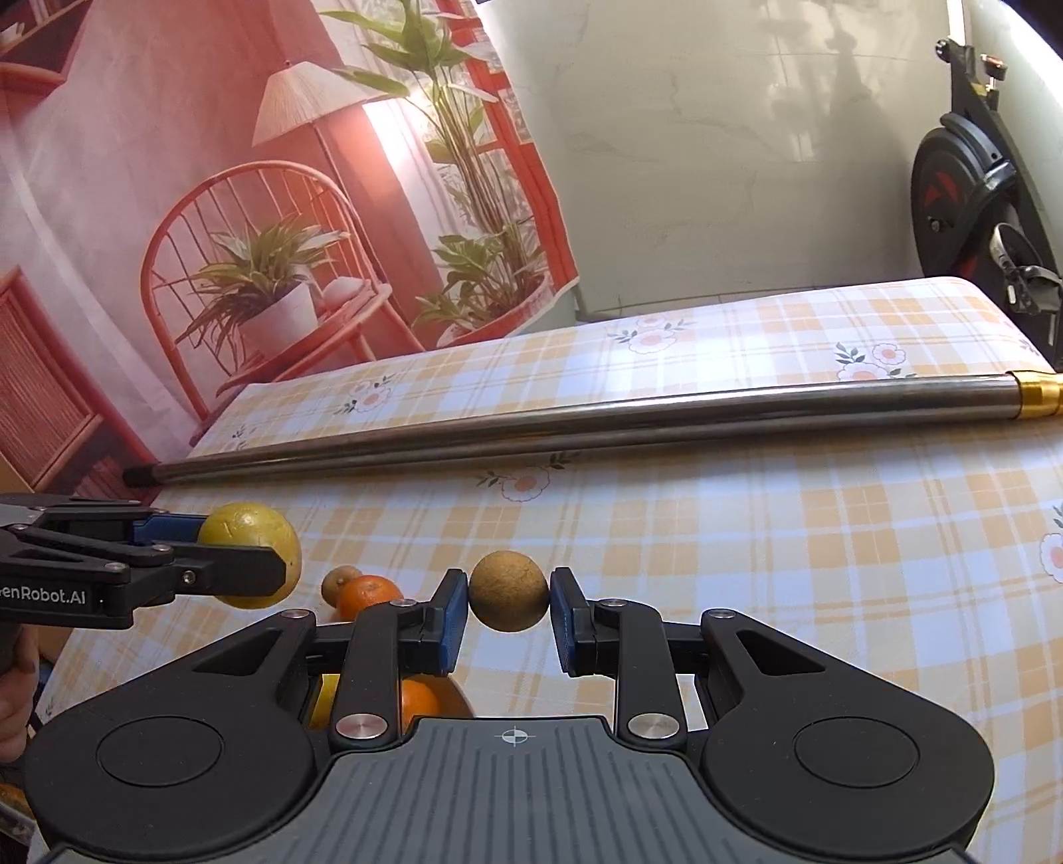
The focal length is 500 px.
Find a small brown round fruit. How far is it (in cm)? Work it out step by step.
Pixel: (507, 586)
Opposite edges: (509, 551), (509, 631)
Apparent span = 631 - 551 = 80 px
Actual span ≈ 2.2 cm
Distance from the camera = focal length * actual span / apparent span = 500 * 2.2 / 80 = 13.8 cm
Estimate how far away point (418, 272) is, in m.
0.916
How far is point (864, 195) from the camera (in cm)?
90.6
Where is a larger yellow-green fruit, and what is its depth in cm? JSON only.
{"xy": [241, 523], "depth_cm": 19.5}
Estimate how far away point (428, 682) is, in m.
0.204
